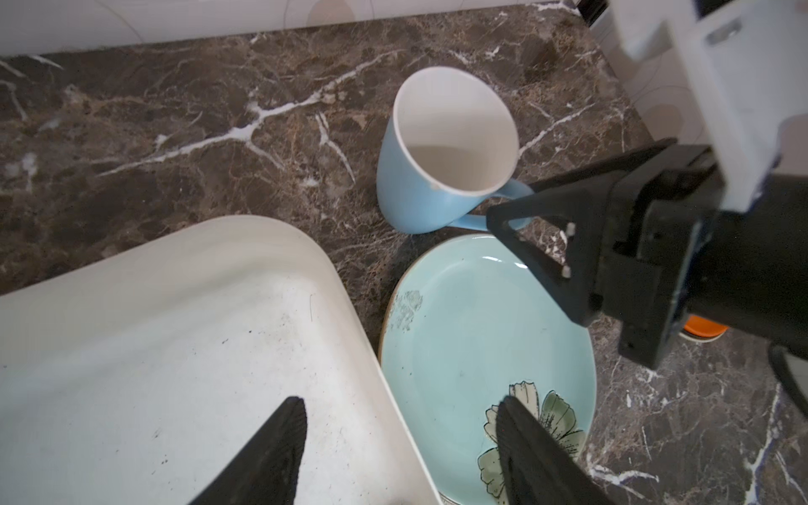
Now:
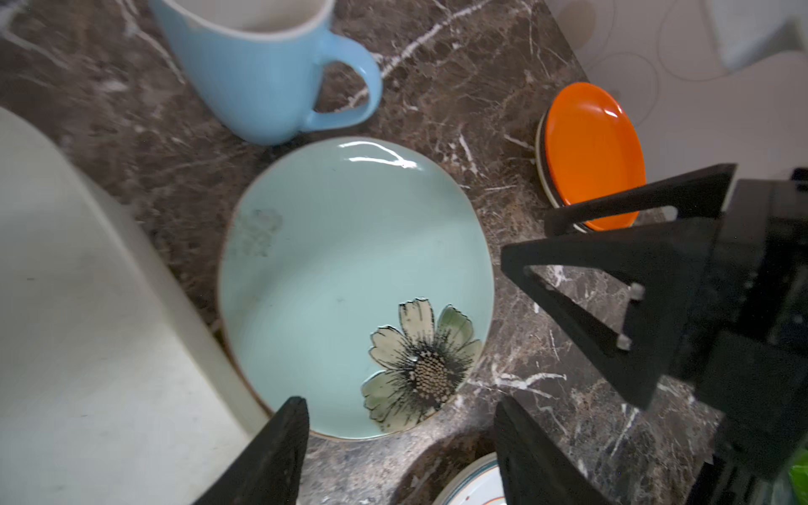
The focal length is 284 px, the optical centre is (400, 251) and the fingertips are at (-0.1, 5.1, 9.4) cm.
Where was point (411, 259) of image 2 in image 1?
[520, 344]
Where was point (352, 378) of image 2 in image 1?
[470, 450]
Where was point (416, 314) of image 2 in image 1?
[524, 396]
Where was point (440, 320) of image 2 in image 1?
[544, 404]
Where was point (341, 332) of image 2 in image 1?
[462, 404]
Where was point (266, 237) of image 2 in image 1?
[410, 313]
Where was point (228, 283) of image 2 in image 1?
[386, 352]
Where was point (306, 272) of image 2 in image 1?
[437, 347]
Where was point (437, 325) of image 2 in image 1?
[541, 409]
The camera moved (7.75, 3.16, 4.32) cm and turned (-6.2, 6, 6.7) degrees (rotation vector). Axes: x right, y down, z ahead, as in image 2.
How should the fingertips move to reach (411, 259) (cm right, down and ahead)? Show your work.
Match in image 1: (520, 344)
Lens distortion: small
Corrected for the turn = (520, 344) rotated by (6.2, -6, -6.7) degrees = (491, 296)
Shift in x = 491 - 411 = 80 px
Pixels from centre = 491 - 400 = 91 px
Depth = (focal length * move right - pixels from centre * move ahead) / shift = (284 * 7.75 - 91 * 4.32) / 80 = (2201 - 393.12) / 80 = 1807.88 / 80 = 22.6 cm
Right of the camera = (x - centre x) * depth / focal length = (411 - 400) * 22.6 / 284 = 0.9 cm
Down from the camera = (y - centre y) * depth / focal length = (259 - 251) * 22.6 / 284 = 0.6 cm
Offset = (right, down, depth) - fingertips = (0.9, 0.6, 22.6) - (-0.1, 5.1, 9.4) = (1.0, -4.5, 13.2) cm
Between the fingers? no
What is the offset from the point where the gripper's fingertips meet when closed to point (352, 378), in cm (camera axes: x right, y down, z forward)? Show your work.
Match in image 1: (470, 450)
Lens distortion: small
Corrected for the turn = (470, 450) rotated by (6.2, -6, -6.7) degrees = (455, 397)
Shift in x = 455 - 352 = 103 px
Pixels from centre = 455 - 400 = 55 px
Depth = (focal length * move right - pixels from centre * move ahead) / shift = (284 * 7.75 - 55 * 4.32) / 103 = (2201 - 237.6) / 103 = 1963.4 / 103 = 19.1 cm
Right of the camera ~ -3.2 cm
Down from the camera ~ 8.0 cm
Offset = (right, down, depth) - fingertips = (-3.2, 8.0, 19.1) - (-0.1, 5.1, 9.4) = (-3.1, 2.9, 9.7) cm
Between the fingers? no
